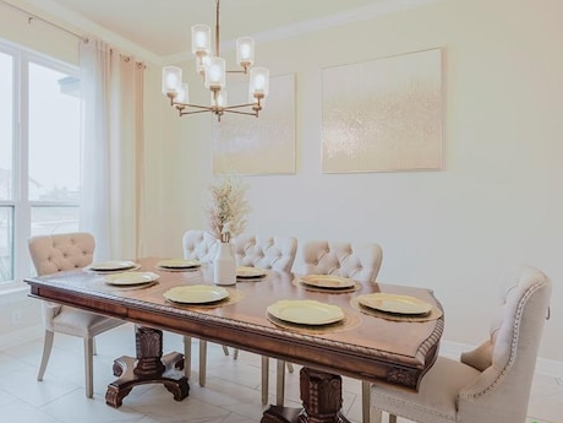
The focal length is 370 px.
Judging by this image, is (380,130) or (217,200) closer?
(217,200)

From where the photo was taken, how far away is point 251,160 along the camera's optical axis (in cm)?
388

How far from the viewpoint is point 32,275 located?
3189 millimetres

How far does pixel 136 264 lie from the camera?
2.46m

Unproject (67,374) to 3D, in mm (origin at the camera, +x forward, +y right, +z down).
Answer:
(2516, -1510, 1147)

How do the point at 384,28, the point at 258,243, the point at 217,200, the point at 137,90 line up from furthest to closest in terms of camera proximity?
1. the point at 137,90
2. the point at 384,28
3. the point at 258,243
4. the point at 217,200

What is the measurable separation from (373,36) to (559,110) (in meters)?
1.51

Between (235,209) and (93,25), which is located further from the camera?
(93,25)

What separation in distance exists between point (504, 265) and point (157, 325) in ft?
8.63

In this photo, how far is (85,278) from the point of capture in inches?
80.1

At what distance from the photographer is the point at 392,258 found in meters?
3.33

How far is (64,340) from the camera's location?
10.2 ft

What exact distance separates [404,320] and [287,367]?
59.8 inches

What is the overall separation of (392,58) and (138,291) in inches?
110

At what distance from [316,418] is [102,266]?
151 cm

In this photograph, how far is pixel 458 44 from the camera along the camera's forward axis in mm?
3093

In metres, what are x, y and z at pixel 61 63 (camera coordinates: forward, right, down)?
(3.28, -2.10, -1.42)

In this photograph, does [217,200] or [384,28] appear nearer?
[217,200]

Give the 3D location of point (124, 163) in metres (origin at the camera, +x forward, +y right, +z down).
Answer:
(3.81, -1.70, -0.51)

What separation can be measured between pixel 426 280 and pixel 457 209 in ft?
2.05

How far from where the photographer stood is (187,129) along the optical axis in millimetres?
4248

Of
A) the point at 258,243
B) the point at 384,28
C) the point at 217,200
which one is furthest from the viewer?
the point at 384,28

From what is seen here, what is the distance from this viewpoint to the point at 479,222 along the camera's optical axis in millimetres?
3074
